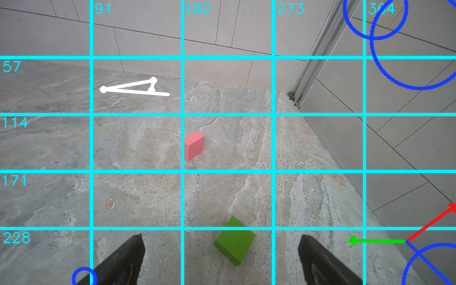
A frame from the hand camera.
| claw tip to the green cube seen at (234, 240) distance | 0.073 meters |
